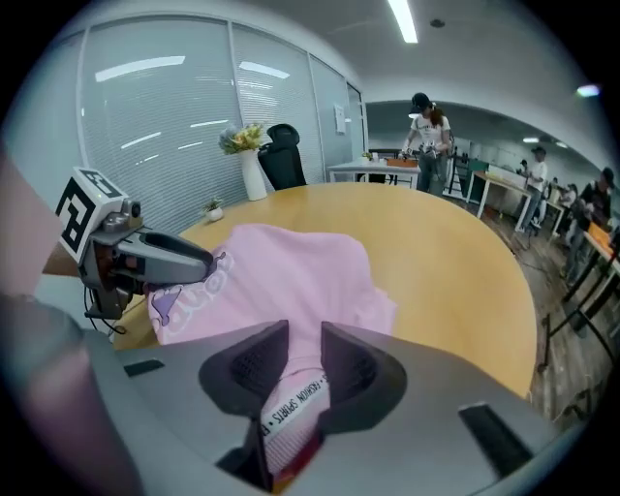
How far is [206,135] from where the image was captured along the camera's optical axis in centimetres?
72.4

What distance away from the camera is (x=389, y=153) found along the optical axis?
288.0 cm

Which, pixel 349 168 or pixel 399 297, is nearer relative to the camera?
pixel 399 297

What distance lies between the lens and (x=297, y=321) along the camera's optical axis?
0.119 m

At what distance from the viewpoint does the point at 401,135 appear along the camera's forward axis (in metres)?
2.696

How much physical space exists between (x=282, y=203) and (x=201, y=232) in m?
0.298

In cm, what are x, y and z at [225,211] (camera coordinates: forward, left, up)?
(59.1, 36.3, 17.3)

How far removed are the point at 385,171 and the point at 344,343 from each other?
161.8 centimetres

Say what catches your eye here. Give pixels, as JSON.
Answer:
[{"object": "printed label strip", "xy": [290, 408]}]

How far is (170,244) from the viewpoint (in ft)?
0.538

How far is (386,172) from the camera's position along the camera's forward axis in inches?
49.06

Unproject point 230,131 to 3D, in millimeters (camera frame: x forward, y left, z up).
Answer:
(440, 301, 469)

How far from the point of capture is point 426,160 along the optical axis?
1260 mm

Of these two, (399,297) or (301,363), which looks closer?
(301,363)

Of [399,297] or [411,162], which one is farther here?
[411,162]

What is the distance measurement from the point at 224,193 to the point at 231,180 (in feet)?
0.367

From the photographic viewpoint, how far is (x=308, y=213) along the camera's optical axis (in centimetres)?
39.1

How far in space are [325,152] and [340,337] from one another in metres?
2.177
